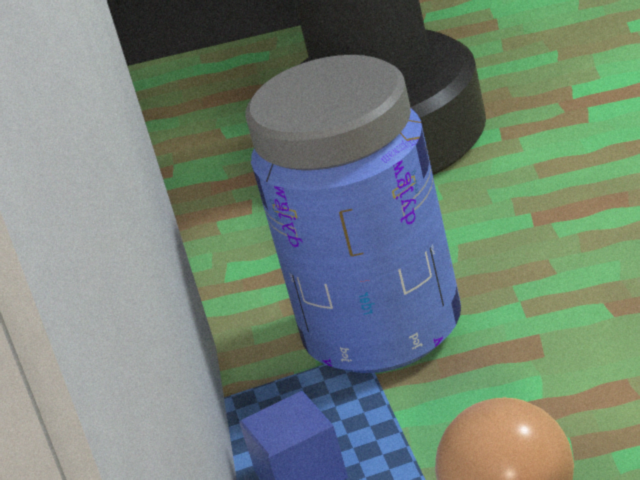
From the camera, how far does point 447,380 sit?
2.070 ft

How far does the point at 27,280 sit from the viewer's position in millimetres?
294

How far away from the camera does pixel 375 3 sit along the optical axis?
0.72m

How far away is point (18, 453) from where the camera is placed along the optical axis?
30.7cm

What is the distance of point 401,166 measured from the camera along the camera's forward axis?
59.8cm

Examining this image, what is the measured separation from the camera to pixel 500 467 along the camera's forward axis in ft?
1.74

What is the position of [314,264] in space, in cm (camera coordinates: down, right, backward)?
(0.8, -0.2, -61.3)

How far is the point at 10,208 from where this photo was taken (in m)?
0.30

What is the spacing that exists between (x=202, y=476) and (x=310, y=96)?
16.2 cm

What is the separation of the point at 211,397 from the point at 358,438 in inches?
2.16

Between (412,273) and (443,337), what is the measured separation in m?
0.03

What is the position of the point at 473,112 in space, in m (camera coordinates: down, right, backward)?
(-0.054, 0.065, -0.752)

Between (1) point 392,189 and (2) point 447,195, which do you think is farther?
(2) point 447,195

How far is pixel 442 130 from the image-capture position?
738 millimetres

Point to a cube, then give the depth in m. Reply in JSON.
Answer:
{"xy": [293, 442], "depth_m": 0.579}

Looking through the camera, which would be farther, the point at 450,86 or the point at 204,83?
the point at 204,83

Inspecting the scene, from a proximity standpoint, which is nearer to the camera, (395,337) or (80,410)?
(80,410)

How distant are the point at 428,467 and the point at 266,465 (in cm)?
5.5
